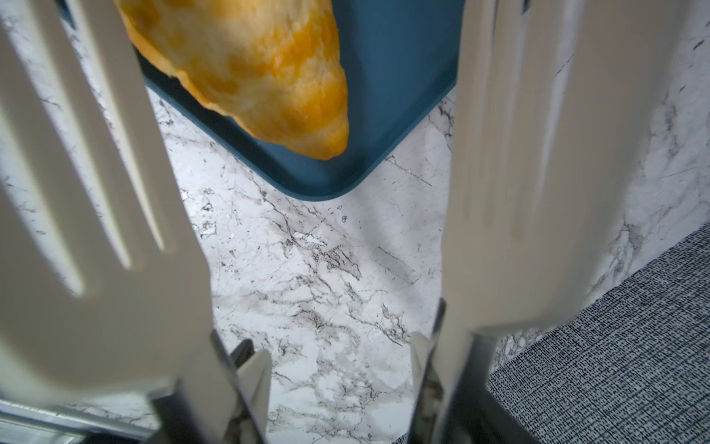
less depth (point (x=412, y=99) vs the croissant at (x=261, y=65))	croissant at (x=261, y=65)
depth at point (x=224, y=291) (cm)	16.7
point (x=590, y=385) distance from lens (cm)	34.4
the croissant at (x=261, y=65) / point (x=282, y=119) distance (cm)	2.0
